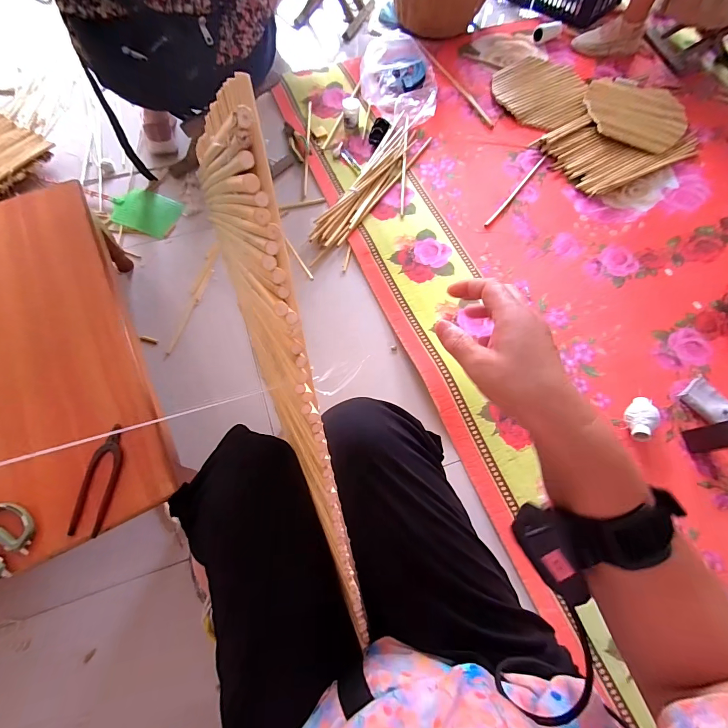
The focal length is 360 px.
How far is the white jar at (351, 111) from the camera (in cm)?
113.9
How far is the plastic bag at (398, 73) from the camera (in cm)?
116.4
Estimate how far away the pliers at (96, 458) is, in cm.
52.9
